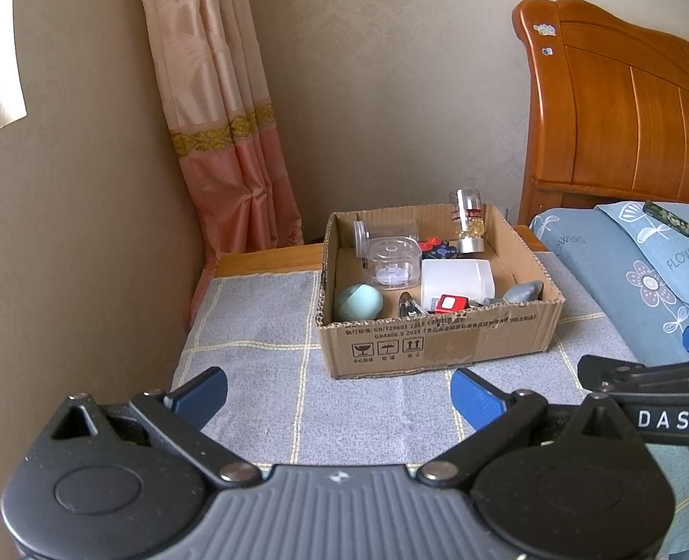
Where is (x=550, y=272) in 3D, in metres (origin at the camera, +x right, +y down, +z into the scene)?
(0.320, -0.015, 0.467)

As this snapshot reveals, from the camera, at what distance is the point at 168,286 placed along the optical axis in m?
0.678

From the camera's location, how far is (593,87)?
2.139 ft

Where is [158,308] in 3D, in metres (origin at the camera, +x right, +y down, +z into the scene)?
(-0.384, 0.056, 0.638)

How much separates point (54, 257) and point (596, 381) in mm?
609

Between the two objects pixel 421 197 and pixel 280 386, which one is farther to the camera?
pixel 421 197

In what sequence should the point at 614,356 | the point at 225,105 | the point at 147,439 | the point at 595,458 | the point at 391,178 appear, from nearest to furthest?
the point at 595,458 < the point at 147,439 < the point at 614,356 < the point at 225,105 < the point at 391,178

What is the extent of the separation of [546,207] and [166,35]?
3.358 ft

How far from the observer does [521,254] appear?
1.301 feet

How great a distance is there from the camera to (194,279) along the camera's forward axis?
31.04 inches

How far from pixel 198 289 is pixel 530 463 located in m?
0.839

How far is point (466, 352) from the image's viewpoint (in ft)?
1.083

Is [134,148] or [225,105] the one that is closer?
[134,148]

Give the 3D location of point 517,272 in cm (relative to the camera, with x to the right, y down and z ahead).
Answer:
(22.8, -1.1, 41.6)

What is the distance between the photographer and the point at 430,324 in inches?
12.04

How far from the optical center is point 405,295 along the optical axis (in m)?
0.403

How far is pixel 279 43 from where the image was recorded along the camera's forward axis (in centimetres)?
79.1

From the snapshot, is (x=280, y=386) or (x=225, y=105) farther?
(x=225, y=105)

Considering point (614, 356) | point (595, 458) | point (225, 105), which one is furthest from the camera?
point (225, 105)

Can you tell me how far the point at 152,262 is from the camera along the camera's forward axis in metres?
0.624

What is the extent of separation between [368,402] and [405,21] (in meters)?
0.952

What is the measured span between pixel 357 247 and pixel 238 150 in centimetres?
38.9

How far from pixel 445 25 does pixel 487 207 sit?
0.652 metres
